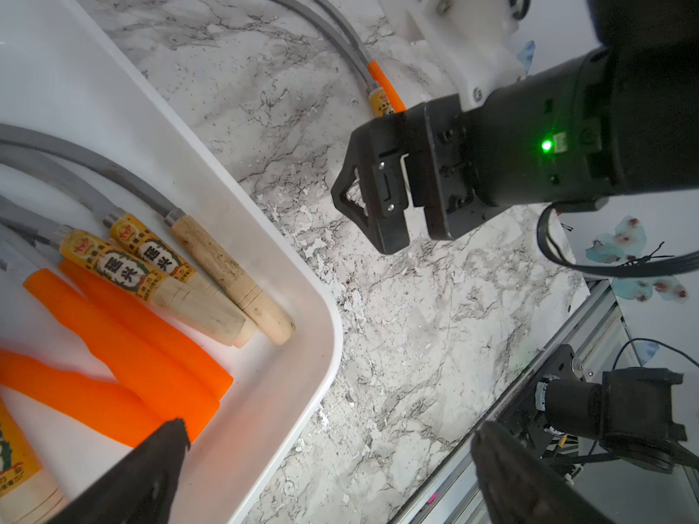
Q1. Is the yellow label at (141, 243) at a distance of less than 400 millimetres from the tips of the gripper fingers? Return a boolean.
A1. true

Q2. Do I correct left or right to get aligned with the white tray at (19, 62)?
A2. left

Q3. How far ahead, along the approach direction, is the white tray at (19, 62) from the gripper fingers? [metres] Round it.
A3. 0.20 metres

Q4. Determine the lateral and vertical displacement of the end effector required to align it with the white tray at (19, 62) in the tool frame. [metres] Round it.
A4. 0.23 metres to the left / 0.12 metres up

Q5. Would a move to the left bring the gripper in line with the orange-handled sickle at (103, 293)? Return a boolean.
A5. true

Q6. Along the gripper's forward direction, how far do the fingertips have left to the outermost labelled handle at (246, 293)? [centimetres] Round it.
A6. 15 centimetres

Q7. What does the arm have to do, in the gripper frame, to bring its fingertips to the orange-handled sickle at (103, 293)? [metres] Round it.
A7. 0.15 metres to the left / 0.02 metres down / 0.11 metres forward

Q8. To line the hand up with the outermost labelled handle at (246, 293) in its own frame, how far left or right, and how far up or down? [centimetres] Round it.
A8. 6 centimetres to the left / 4 centimetres down

